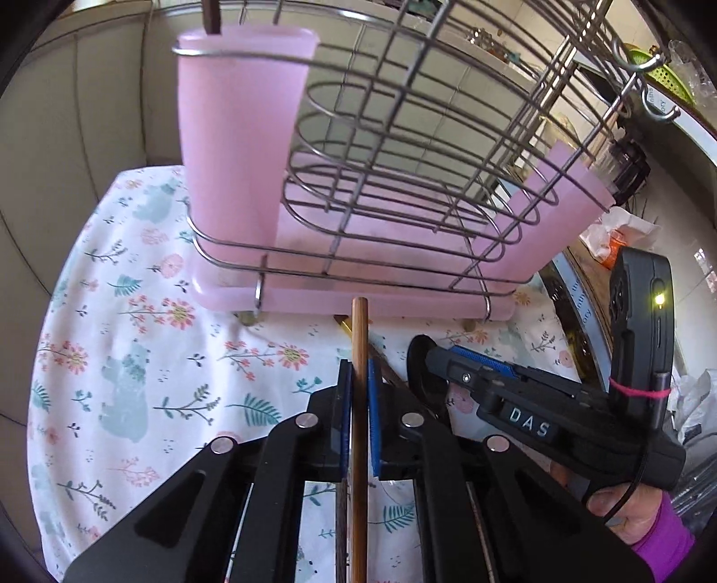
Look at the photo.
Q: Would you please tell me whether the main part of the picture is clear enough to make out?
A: Yes, the main part is well lit and reasonably clear, with wide-angle distortion and dark corners.
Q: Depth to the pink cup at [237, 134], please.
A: About 8.4 centimetres.
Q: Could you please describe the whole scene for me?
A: A metal wire rack with pink plastic holders and a pink tray stands on a white cloth printed with flowers, leaves and bears. In front of it, black gripper jaws hold a thin wooden stick upright. On the right, a second black gripper marked DAS is held by a hand with a purple sleeve.
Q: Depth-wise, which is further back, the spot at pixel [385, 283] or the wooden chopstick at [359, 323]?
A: The spot at pixel [385, 283] is farther.
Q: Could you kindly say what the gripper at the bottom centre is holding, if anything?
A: A thin wooden stick, like a chopstick
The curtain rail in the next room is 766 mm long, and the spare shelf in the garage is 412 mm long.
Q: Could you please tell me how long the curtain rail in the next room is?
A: 766 mm
